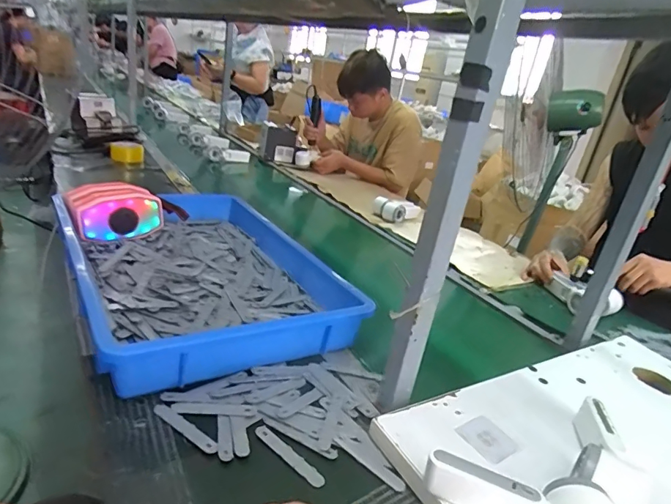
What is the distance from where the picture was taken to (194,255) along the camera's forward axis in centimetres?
84.5

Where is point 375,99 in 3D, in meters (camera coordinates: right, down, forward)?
(0.154, -0.585, 1.701)

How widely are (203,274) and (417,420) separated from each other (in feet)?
1.452

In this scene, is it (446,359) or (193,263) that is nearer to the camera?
(193,263)

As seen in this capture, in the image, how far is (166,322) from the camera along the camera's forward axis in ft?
2.044

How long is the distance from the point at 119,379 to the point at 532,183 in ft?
5.940

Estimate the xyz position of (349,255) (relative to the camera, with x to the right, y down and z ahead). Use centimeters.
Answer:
(6.1, 1.5, 197.3)

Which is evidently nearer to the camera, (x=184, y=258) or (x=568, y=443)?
(x=568, y=443)

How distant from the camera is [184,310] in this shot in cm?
64.8

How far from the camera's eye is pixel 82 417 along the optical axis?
1364 mm

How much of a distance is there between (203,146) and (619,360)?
169.3 centimetres

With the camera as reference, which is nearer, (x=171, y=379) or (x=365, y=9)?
(x=171, y=379)

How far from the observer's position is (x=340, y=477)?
18.25 inches

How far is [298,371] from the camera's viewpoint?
600 millimetres

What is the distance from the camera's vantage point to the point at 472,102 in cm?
41.4

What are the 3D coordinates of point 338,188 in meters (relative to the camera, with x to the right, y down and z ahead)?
(0.012, -0.235, 1.641)

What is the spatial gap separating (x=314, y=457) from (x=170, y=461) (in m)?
0.148

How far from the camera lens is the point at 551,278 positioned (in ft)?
3.458

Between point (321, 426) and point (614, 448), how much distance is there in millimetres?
315

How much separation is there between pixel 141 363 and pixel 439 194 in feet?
1.210

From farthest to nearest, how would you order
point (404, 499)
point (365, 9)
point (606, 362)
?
point (365, 9)
point (606, 362)
point (404, 499)

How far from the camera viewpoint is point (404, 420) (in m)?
0.515

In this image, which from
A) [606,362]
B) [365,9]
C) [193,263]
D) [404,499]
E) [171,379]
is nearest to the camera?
[404,499]
